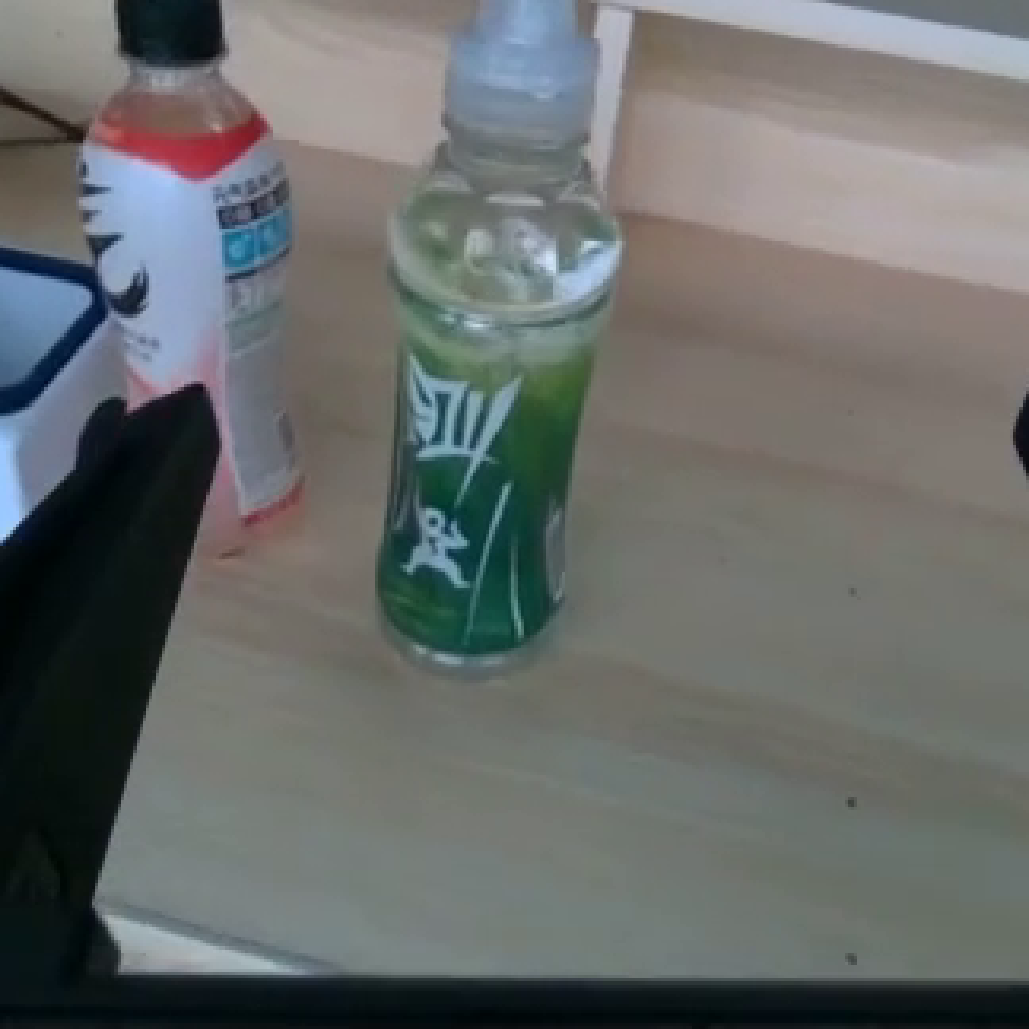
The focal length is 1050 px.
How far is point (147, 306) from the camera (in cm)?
33.2
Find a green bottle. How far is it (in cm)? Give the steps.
Pixel: (487, 363)
Opposite edges: (401, 315), (604, 323)
Apparent span = √((604 − 401)² + (323 − 315)²) = 203 px
True span ≈ 5.7 cm
Depth = focal length × true span / apparent span = 1050 × 5.7 / 203 = 29.5 cm
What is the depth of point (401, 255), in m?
0.290
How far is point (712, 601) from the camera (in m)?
0.427
